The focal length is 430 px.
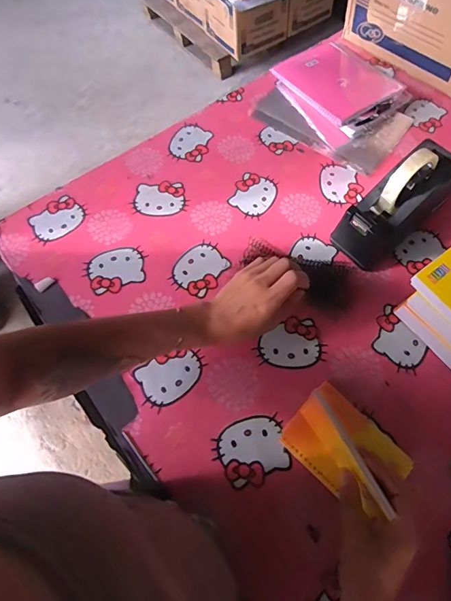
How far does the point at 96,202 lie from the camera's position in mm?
706

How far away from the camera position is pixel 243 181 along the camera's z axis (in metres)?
0.702

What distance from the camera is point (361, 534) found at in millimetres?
424

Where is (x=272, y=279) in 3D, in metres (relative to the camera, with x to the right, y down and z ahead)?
(0.056, -0.026, 0.498)

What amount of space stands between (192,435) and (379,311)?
0.298m

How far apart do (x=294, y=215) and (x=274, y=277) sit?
209 millimetres

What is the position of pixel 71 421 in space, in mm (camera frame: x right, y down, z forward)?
(-480, 373, 1466)

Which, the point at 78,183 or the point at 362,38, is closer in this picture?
the point at 78,183

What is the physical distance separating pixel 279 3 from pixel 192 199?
1789 mm

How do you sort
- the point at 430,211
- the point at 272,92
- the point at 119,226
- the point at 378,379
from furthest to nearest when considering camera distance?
the point at 272,92
the point at 119,226
the point at 430,211
the point at 378,379

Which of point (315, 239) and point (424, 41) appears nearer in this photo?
point (315, 239)

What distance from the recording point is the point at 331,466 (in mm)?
465

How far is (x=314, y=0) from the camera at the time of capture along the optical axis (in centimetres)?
195.0

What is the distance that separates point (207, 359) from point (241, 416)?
86 millimetres

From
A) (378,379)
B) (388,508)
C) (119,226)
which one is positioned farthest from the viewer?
(119,226)

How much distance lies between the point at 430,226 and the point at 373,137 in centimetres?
23.2

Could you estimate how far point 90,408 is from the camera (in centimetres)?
57.1

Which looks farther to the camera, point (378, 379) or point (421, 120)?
point (421, 120)

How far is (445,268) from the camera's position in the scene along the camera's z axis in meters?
0.486

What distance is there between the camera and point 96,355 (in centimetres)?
45.4

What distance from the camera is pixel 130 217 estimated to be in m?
0.690

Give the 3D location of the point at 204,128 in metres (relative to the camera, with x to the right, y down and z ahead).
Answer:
(-0.039, -0.319, 0.758)

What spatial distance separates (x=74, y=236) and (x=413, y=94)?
68.9 centimetres
